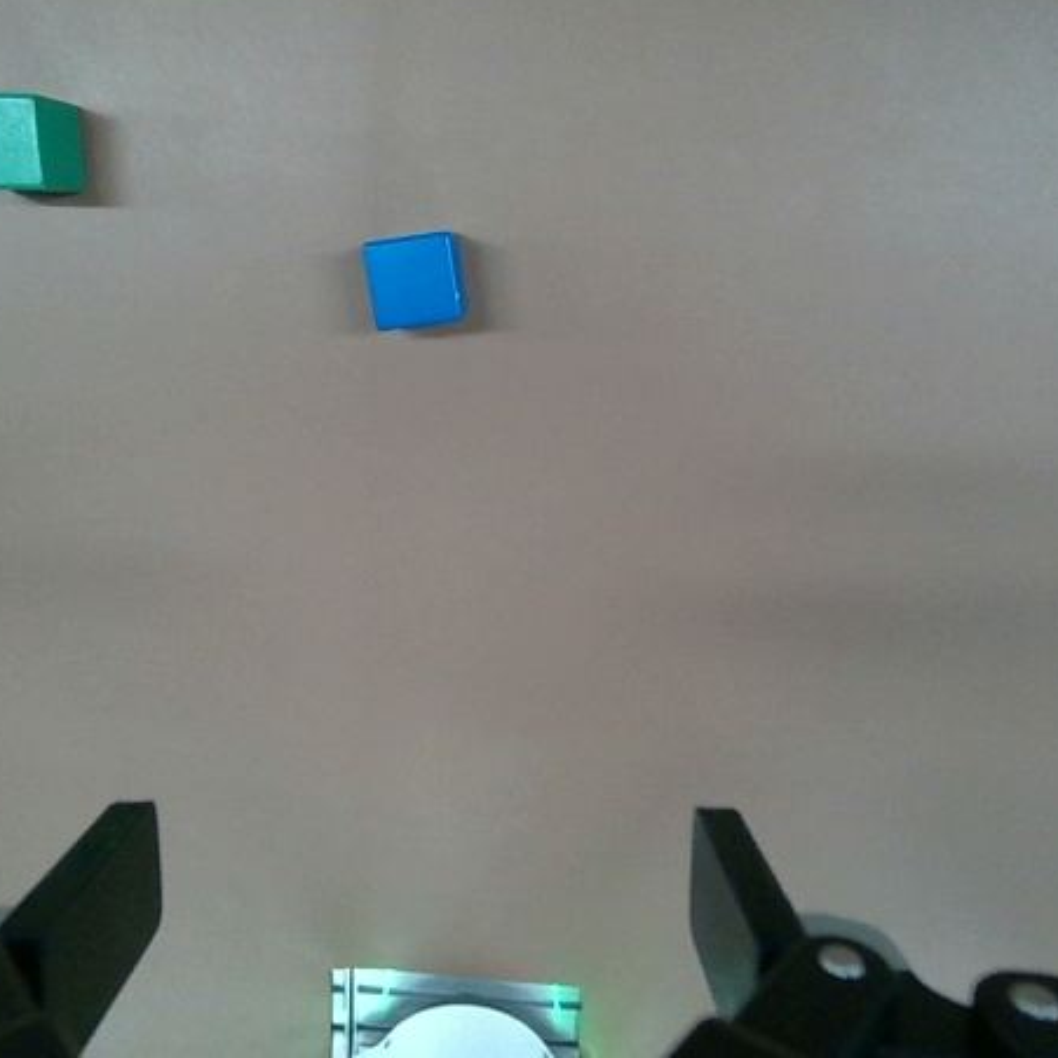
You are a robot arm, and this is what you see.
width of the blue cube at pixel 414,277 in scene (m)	0.054
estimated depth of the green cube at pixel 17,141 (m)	0.495
